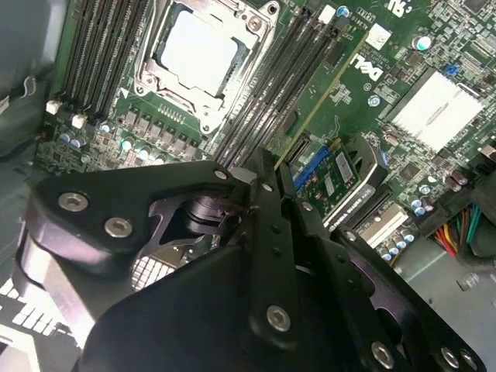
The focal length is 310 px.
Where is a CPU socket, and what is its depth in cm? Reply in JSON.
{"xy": [205, 48], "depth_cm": 20.2}
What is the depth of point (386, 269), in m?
0.110
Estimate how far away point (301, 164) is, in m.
0.247
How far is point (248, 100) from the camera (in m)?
0.223
